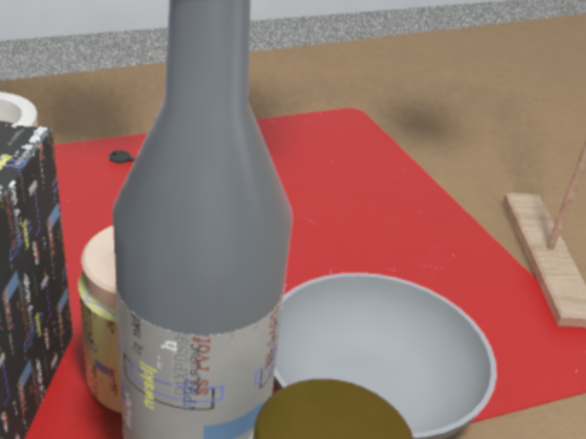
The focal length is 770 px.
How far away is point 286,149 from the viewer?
2.442 feet

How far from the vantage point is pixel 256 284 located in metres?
0.308

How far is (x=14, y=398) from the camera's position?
1.348ft

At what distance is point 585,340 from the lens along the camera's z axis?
562 mm

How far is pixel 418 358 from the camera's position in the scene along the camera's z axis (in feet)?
1.699

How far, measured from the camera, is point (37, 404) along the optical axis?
17.78 inches

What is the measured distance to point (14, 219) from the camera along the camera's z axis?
38.0 centimetres
